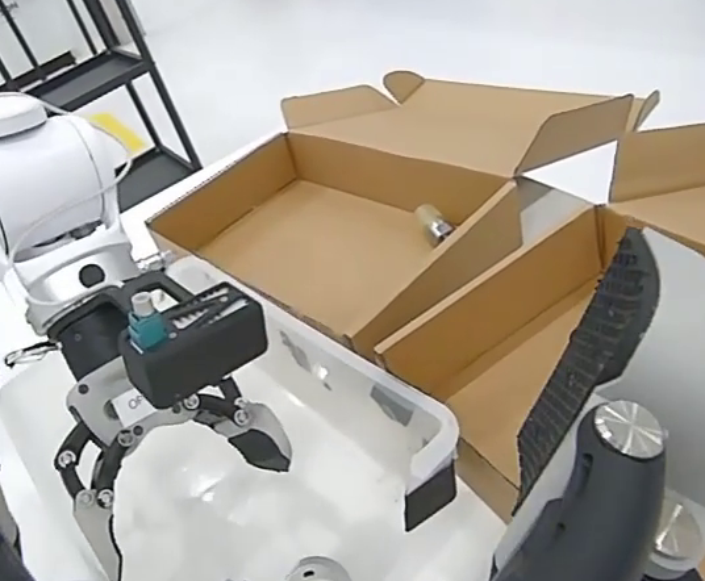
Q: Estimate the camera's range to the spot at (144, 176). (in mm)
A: 1734
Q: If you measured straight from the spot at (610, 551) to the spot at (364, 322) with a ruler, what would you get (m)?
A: 0.399
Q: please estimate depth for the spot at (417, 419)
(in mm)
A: 385
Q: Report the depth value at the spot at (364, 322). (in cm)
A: 46.9
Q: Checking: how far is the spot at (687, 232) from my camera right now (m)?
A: 0.459
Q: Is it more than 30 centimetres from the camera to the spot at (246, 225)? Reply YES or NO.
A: YES
